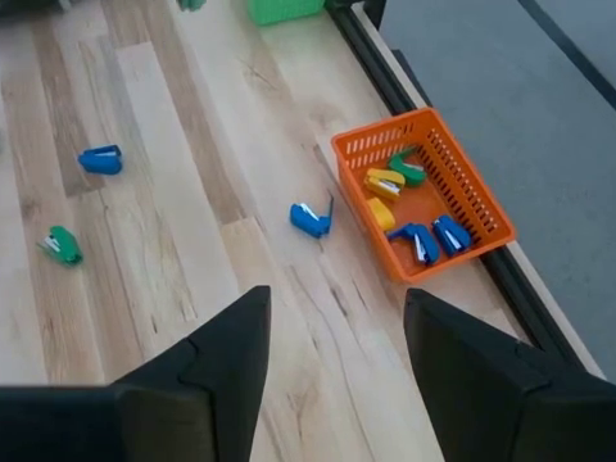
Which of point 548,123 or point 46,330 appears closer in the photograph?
point 46,330

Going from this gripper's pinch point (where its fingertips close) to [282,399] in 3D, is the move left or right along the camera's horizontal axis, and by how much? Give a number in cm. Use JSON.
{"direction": "left", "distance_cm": 2.9}

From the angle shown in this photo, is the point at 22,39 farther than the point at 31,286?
Yes

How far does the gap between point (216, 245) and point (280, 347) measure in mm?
114

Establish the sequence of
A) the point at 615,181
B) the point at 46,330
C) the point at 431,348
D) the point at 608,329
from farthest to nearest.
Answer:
the point at 615,181 → the point at 608,329 → the point at 46,330 → the point at 431,348

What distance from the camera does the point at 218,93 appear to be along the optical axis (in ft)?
1.565

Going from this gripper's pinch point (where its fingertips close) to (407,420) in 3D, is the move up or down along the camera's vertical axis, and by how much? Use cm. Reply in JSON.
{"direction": "down", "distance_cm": 13.9}

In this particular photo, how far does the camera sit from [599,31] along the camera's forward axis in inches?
72.43

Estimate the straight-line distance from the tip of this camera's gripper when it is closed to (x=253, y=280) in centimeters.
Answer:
28.6

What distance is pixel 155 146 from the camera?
1.450 feet

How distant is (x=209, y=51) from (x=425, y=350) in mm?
499

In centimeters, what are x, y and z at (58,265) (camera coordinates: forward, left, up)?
(38.1, 23.3, -3.2)

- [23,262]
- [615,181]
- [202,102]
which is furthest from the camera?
[615,181]

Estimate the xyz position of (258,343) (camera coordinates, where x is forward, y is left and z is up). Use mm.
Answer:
(87, 10, -24)

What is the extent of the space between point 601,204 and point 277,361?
1539 millimetres

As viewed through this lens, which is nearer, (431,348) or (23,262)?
(431,348)

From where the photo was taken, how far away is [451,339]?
0.080 m

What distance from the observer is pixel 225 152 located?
44.4 cm

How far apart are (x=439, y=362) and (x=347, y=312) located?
30.0 centimetres

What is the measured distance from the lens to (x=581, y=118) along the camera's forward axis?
1.625m

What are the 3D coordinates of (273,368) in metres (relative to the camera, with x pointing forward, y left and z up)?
(0.356, 0.029, -0.119)

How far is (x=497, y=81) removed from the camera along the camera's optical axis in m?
1.680

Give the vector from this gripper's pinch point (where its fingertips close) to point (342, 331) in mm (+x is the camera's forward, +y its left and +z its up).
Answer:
(264, -22, -71)

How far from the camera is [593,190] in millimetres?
1487

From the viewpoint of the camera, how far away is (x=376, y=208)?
1.328 feet

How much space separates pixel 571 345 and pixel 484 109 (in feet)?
4.727

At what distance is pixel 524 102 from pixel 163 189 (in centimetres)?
164.1
